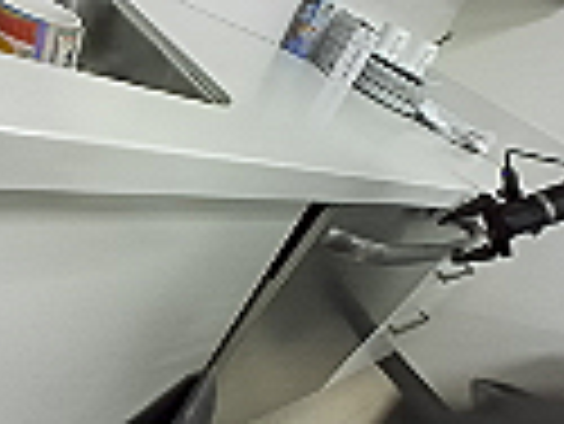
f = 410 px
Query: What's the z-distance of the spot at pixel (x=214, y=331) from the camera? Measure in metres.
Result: 0.588
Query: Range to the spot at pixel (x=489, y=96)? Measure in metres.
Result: 1.456
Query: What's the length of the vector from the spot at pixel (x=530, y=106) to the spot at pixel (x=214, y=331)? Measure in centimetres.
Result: 132.2
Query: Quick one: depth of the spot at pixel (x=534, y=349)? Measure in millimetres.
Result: 1359
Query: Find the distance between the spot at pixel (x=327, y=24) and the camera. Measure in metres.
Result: 1.118
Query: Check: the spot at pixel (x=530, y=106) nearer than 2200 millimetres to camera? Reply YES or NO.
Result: YES
